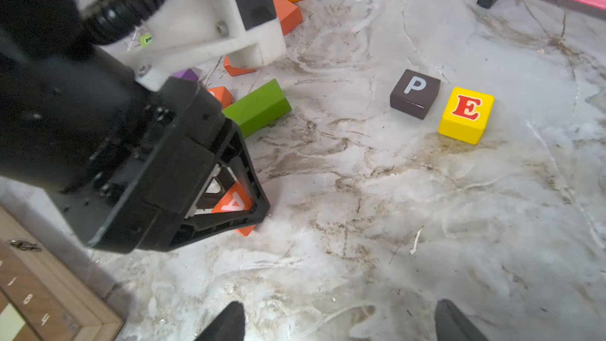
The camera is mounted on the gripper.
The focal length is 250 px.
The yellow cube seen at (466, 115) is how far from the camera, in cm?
Depth: 17.5 cm.

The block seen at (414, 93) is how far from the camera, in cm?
Depth: 19.7 cm.

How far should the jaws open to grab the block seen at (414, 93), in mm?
32 mm or so.

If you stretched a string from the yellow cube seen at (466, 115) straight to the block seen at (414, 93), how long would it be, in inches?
It's about 1.7 in.

